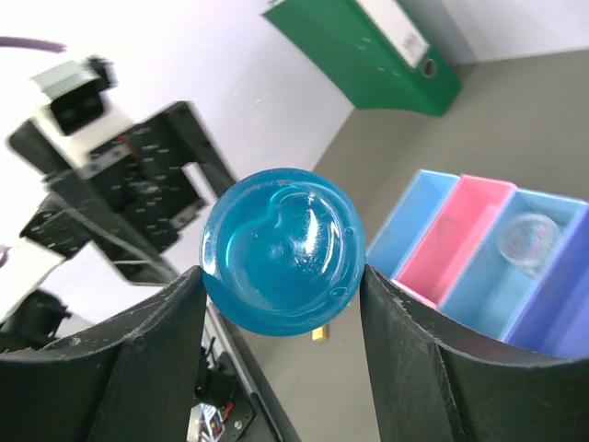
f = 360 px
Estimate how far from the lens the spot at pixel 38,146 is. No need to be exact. 32 cm
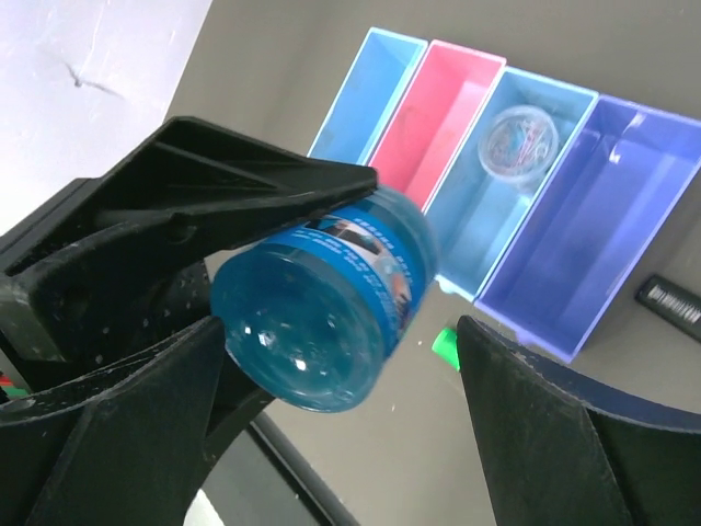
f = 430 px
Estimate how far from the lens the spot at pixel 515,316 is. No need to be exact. 33 cm
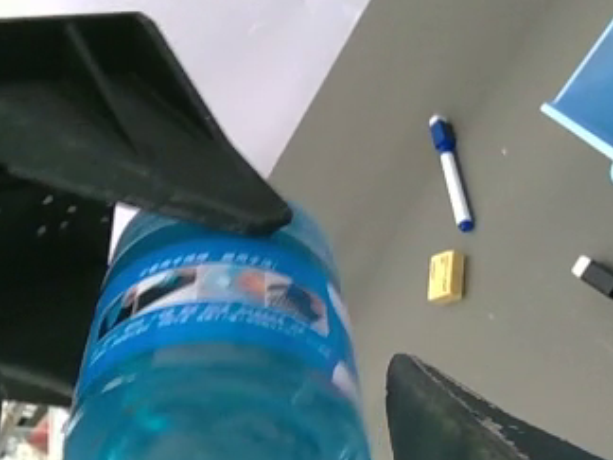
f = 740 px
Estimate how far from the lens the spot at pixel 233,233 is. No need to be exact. 17 cm
